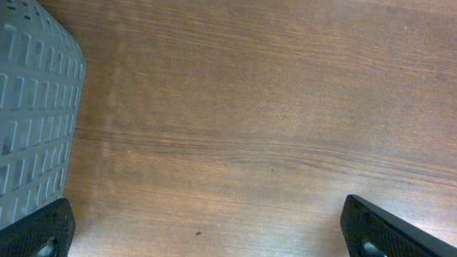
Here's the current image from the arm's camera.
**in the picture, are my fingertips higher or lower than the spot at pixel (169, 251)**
In the picture, the fingertips appear higher than the spot at pixel (169, 251).

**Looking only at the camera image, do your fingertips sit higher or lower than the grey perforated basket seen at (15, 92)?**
The fingertips are lower in the camera image.

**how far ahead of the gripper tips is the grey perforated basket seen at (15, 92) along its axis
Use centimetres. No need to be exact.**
I'd say 14 centimetres.

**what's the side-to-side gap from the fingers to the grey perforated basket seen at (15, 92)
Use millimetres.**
About 159 millimetres left.

